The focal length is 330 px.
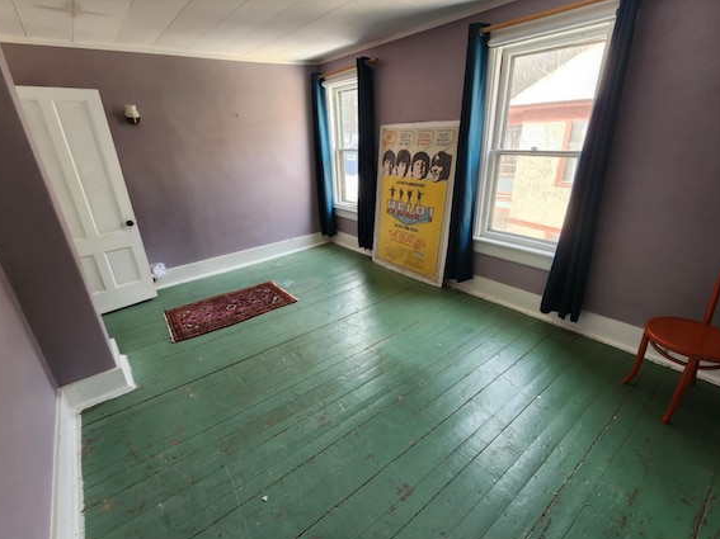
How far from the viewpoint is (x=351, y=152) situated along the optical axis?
4.22 m

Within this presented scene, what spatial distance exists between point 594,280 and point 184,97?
3932 millimetres

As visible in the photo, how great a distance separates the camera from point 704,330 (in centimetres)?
178

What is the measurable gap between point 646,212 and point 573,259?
46cm

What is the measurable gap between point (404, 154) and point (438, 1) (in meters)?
1.24

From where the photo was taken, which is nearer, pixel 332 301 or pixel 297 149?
pixel 332 301

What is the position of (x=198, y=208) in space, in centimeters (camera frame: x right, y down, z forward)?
(-178, -67, 361)

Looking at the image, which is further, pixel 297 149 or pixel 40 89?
pixel 297 149

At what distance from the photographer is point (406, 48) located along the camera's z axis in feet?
10.1

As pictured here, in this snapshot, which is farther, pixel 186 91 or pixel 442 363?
pixel 186 91

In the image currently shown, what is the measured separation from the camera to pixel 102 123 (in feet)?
9.11

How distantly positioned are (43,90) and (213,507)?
10.5 feet

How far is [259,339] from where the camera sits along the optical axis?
8.30 feet

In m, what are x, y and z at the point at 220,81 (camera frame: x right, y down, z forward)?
(-1.46, -1.95, 3.44)

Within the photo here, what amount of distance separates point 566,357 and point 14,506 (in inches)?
108

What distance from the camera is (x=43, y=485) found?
121 cm

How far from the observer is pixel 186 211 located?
353 cm

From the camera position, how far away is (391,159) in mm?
3519

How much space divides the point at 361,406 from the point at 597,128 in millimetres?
2157

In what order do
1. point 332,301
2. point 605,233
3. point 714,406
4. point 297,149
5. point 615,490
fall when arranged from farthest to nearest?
point 297,149
point 332,301
point 605,233
point 714,406
point 615,490

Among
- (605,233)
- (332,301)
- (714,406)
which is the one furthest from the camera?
(332,301)

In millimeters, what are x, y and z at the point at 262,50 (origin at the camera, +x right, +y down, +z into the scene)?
(-971, -2159, 3275)

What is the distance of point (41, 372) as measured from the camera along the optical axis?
1628mm
